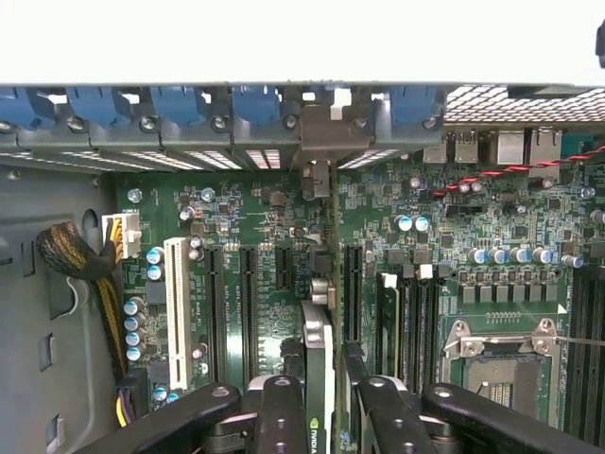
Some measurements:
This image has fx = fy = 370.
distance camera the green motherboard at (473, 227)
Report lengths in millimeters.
223 mm
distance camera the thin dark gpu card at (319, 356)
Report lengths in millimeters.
140 mm
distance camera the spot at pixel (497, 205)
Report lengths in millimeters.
223 mm
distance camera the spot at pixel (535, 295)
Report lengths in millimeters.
221 mm
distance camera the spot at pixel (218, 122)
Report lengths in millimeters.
104 mm
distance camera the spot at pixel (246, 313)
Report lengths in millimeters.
220 mm
